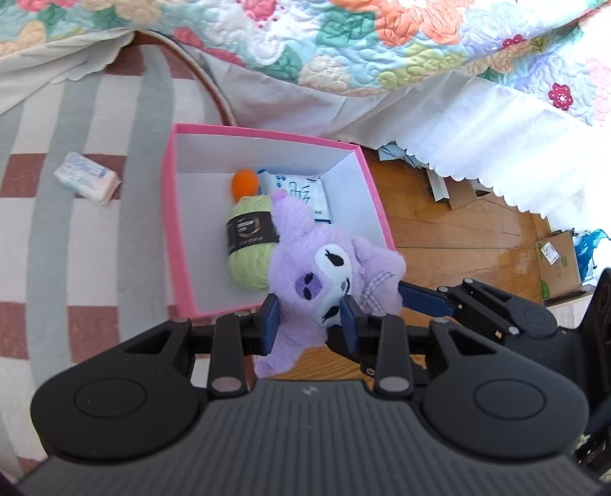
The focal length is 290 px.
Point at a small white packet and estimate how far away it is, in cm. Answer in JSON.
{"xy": [87, 179], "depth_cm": 27.3}
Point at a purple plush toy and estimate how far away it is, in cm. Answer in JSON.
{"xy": [325, 267], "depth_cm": 15.2}
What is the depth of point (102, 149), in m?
0.312
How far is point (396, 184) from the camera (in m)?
0.646
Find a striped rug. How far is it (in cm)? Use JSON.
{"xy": [76, 267], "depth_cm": 25.7}
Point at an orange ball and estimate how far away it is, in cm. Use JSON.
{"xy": [245, 183], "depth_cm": 38.5}
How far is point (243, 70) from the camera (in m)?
0.311
